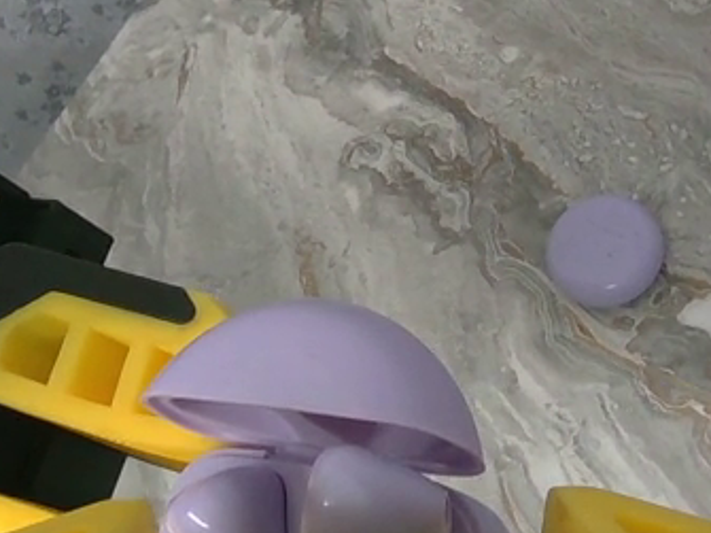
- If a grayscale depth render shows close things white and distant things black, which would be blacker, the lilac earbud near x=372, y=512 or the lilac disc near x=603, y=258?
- the lilac disc
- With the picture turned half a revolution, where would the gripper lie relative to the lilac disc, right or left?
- right
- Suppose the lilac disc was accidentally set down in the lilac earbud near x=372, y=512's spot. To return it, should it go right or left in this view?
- right
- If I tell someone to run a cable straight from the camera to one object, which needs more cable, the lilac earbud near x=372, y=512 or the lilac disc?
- the lilac disc
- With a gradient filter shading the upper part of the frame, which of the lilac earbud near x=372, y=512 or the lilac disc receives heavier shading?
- the lilac disc
